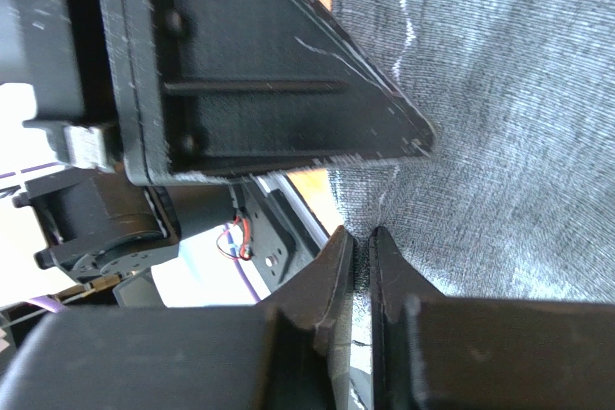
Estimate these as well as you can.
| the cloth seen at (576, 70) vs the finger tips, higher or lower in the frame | higher |
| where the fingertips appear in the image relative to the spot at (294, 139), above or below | below |
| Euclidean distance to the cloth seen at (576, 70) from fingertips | 9 cm |
